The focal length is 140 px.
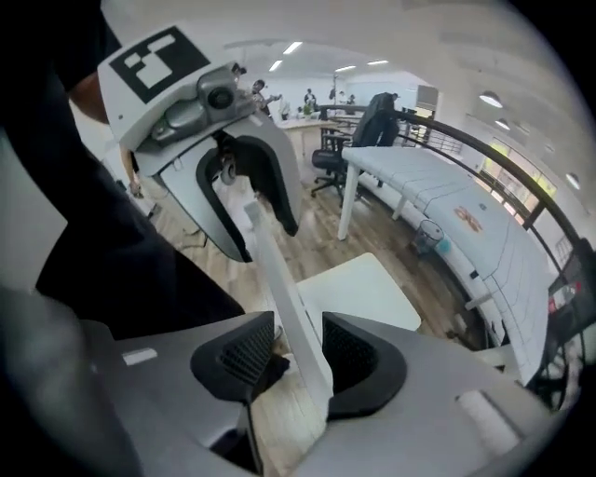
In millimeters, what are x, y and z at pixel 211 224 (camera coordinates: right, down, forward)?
(-73, -14, 109)

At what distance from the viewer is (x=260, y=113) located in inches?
4.31

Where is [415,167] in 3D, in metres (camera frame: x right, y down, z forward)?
(0.579, -0.363, 0.523)

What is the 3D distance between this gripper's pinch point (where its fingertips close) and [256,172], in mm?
132

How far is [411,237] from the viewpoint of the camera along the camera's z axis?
45.49 inches

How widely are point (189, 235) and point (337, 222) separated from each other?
5.456 feet

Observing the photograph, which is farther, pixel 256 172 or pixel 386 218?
pixel 386 218

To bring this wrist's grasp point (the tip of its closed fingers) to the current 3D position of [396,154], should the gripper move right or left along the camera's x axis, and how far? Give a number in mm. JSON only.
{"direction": "right", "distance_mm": 577}

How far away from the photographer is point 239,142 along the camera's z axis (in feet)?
0.350

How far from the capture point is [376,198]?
156.7 cm

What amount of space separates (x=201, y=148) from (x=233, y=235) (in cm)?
8.4

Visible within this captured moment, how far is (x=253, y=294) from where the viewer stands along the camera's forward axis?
0.960m

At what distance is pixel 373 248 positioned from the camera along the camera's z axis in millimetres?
1129

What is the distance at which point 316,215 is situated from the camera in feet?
4.705

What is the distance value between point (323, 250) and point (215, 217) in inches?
43.12

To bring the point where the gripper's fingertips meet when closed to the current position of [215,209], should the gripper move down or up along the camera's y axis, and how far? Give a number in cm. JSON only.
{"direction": "up", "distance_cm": 8.0}

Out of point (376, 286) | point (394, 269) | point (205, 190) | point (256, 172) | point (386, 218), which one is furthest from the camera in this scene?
point (386, 218)

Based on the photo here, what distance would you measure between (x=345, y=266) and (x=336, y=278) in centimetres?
7.0

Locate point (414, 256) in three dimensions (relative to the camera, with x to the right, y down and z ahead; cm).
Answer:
(102.7, 13.6, 102.2)

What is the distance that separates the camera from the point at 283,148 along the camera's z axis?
12.0cm

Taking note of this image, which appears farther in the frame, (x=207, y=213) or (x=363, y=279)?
(x=363, y=279)

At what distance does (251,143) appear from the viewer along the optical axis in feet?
0.359

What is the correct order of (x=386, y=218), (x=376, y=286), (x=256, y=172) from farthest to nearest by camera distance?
(x=386, y=218)
(x=376, y=286)
(x=256, y=172)

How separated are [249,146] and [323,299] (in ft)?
1.752

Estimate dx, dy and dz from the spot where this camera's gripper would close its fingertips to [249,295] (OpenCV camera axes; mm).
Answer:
(-345, 344, 851)

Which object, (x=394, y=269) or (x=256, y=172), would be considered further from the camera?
(x=394, y=269)
